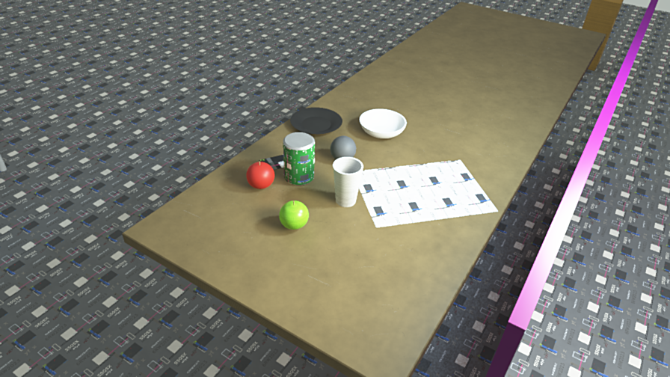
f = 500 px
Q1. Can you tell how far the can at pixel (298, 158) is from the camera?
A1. 115 cm

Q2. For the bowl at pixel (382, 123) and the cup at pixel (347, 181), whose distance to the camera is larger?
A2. The bowl

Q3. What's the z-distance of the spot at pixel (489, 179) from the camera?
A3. 126 cm

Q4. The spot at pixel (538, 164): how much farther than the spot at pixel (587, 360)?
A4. 87 cm

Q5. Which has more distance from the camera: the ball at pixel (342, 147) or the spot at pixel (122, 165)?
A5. The spot at pixel (122, 165)

